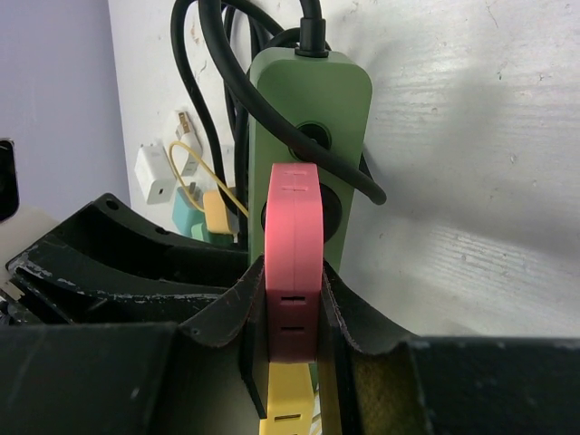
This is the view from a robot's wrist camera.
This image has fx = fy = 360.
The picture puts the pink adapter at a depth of 4.0 inches.
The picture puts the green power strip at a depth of 5.5 inches.
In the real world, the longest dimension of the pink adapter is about 2.8 inches.
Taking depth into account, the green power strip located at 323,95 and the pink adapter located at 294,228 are 2.6 inches apart.
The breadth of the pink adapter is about 0.6 inches.
